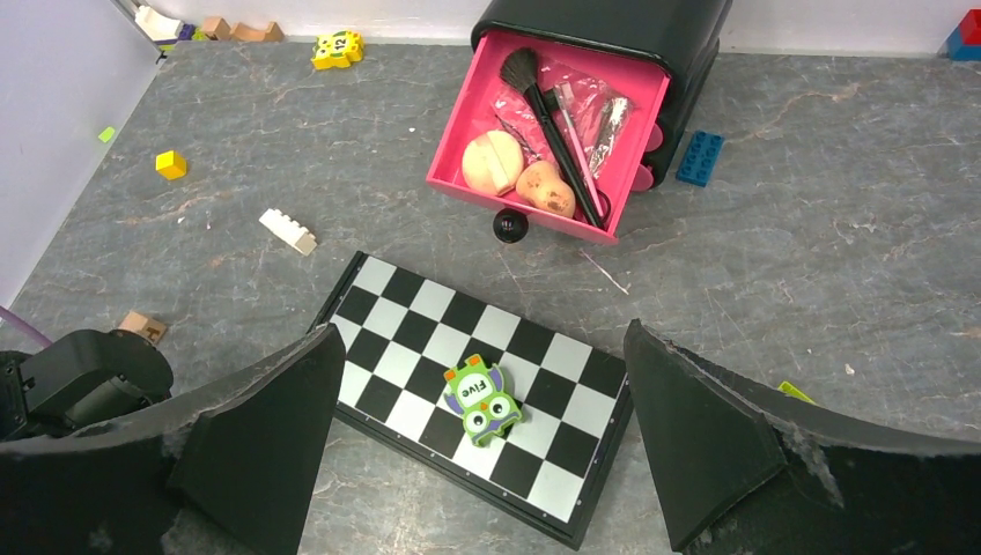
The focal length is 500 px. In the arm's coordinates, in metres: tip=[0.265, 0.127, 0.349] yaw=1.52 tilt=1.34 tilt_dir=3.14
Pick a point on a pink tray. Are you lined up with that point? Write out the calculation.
Pink tray: pixel (632, 75)
Where the gripper would land if it went straight down: (552, 453)
Error right in the image ≈ 0.090 m
Error up in the image ≈ 0.288 m
Image right, in the arm's axes = (cos(yaw), sin(yaw)) = (cos(1.52), sin(1.52)) = (0.051, 0.999)
Image up, in the arm's axes = (-sin(yaw), cos(yaw)) = (-0.999, 0.051)
Move = error right * image right + error up * image up = 0.090 * (0.051, 0.999) + 0.288 * (-0.999, 0.051) = (-0.283, 0.105) m
Goal = tip + move = (0.265, 0.127) + (-0.283, 0.105) = (-0.018, 0.232) m
Length of the move = sqrt((-0.283)^2 + 0.105^2) = 0.302 m
Lined up (within 0.02 m)? 0.302 >= 0.02, so no
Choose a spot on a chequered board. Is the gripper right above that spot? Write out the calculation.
Chequered board: pixel (413, 326)
Where the gripper would land if it went straight down: (552, 453)
Error right in the image ≈ -0.128 m
Error up in the image ≈ 0.120 m
Image right, in the arm's axes = (cos(yaw), sin(yaw)) = (cos(1.52), sin(1.52)) = (0.051, 0.999)
Image up, in the arm's axes = (-sin(yaw), cos(yaw)) = (-0.999, 0.051)
Move = error right * image right + error up * image up = -0.128 * (0.051, 0.999) + 0.120 * (-0.999, 0.051) = (-0.126, -0.122) m
Goal = tip + move = (0.265, 0.127) + (-0.126, -0.122) = (0.139, 0.005) m
Length of the move = sqrt((-0.126)^2 + (-0.122)^2) = 0.175 m
Lined up (within 0.02 m)? 0.175 >= 0.02, so no
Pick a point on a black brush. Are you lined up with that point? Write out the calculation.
Black brush: pixel (519, 69)
Where the gripper would land if it went straight down: (552, 453)
Error right in the image ≈ -0.005 m
Error up in the image ≈ 0.317 m
Image right, in the arm's axes = (cos(yaw), sin(yaw)) = (cos(1.52), sin(1.52)) = (0.051, 0.999)
Image up, in the arm's axes = (-sin(yaw), cos(yaw)) = (-0.999, 0.051)
Move = error right * image right + error up * image up = -0.005 * (0.051, 0.999) + 0.317 * (-0.999, 0.051) = (-0.317, 0.011) m
Goal = tip + move = (0.265, 0.127) + (-0.317, 0.011) = (-0.052, 0.138) m
Length of the move = sqrt((-0.317)^2 + 0.011^2) = 0.317 m
Lined up (within 0.02 m)? 0.317 >= 0.02, so no
